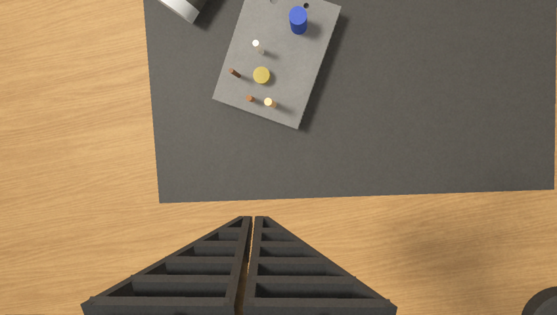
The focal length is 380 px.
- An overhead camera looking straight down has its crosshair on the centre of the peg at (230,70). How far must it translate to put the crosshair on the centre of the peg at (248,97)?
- about 3.0 centimeters
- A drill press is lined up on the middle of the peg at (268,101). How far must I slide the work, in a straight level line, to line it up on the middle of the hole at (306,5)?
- about 11.2 centimeters
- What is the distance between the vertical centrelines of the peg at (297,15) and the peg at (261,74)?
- about 6.6 centimeters
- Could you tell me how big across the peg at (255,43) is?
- about 0.6 centimeters
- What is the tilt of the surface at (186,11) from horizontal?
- about 58 degrees
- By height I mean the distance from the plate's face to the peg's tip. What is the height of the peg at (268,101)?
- about 5.6 centimeters
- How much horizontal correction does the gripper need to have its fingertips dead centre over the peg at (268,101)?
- about 5.9 centimeters
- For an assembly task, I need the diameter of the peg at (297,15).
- about 1.8 centimeters
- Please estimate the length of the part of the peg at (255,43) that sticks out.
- about 4.7 centimeters
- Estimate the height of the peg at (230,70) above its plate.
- about 4.5 centimeters
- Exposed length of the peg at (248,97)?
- about 2.9 centimeters
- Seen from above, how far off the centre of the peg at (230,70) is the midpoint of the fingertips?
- about 10.5 centimeters
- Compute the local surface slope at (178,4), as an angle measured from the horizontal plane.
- about 35 degrees
